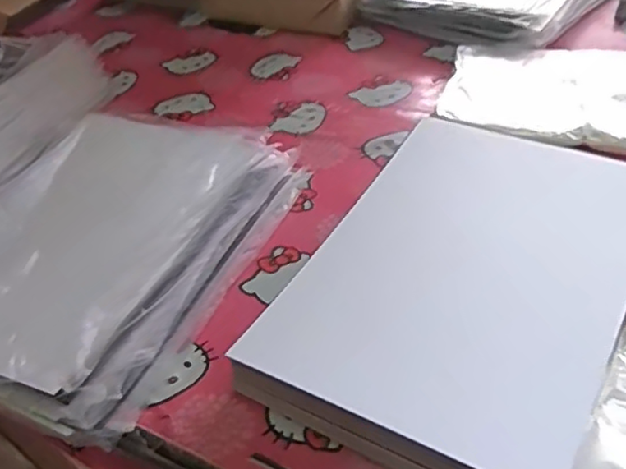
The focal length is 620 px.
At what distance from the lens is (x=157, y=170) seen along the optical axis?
738 millimetres

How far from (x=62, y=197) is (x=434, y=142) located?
427 mm

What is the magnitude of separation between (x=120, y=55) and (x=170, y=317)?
656 mm

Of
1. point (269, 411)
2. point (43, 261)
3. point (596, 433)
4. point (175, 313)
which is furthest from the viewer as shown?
point (43, 261)

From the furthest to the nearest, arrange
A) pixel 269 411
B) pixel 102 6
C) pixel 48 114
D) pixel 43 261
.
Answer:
pixel 102 6
pixel 48 114
pixel 43 261
pixel 269 411

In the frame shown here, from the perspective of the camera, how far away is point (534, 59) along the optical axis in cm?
87.4

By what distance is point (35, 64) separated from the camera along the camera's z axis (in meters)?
0.824

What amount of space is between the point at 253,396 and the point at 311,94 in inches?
20.34

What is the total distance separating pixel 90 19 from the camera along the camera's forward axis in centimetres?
120.8

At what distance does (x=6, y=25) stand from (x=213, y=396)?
3.180 feet

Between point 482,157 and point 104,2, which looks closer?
point 482,157

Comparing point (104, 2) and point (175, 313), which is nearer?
point (175, 313)

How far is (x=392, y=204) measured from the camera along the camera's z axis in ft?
1.969

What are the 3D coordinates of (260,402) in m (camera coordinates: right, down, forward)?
(-0.044, 0.140, 0.499)

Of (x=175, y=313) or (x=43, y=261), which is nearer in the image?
(x=175, y=313)

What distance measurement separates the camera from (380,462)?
0.456m

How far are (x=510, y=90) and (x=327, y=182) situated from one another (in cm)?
27.0

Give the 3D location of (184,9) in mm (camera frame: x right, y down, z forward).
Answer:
(-237, -409, 1156)

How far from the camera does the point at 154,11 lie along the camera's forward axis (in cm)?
119.4

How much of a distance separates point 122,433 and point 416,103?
57.4cm

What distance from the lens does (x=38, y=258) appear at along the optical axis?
0.633 metres

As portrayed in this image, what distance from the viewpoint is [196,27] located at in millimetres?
1116

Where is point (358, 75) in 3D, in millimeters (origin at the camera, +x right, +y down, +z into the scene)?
(65, -228, 917)
